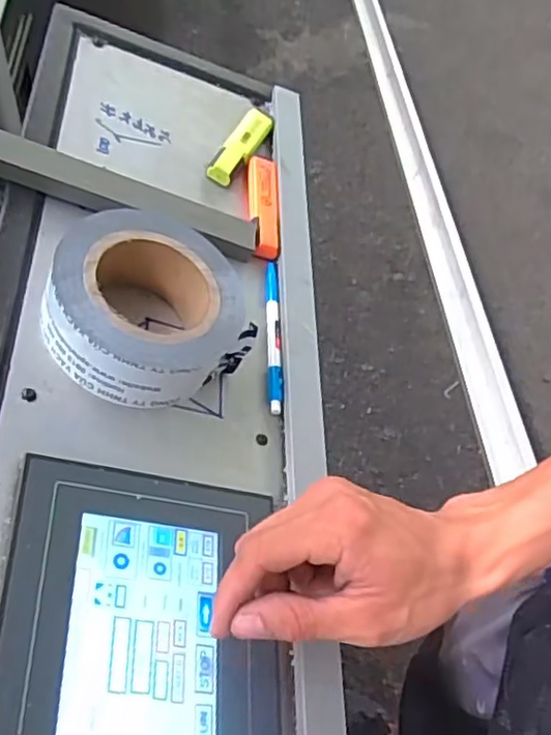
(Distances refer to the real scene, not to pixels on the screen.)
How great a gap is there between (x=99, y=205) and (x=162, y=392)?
0.170 metres

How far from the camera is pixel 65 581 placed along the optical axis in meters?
0.356

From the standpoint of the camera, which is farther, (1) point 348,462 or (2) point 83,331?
(1) point 348,462

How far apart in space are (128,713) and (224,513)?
0.419ft

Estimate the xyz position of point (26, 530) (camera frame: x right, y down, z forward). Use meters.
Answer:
(-0.138, 0.090, 0.359)

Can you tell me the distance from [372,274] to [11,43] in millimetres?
1089

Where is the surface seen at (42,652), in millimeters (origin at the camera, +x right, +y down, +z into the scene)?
(-120, 147, 333)

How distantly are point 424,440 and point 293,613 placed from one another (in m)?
1.363

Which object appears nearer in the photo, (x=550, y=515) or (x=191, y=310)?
(x=550, y=515)

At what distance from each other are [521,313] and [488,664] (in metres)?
1.442

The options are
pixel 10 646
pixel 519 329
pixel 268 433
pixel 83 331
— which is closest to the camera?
pixel 10 646

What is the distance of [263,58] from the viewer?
256.9 centimetres

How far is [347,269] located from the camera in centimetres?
192.6

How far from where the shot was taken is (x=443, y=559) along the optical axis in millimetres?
345

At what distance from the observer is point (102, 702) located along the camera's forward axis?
0.334 meters

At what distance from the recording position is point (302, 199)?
2.047 feet

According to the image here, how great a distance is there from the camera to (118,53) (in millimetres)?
642

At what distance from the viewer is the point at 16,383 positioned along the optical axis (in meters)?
0.412

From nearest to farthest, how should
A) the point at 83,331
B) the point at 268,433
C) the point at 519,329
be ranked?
1. the point at 83,331
2. the point at 268,433
3. the point at 519,329

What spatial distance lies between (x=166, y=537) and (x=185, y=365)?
0.347 ft

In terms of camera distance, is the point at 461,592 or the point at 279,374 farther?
the point at 279,374

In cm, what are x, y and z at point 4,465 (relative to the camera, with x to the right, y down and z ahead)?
(-15.9, 5.7, 38.2)

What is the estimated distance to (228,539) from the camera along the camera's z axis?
413 mm
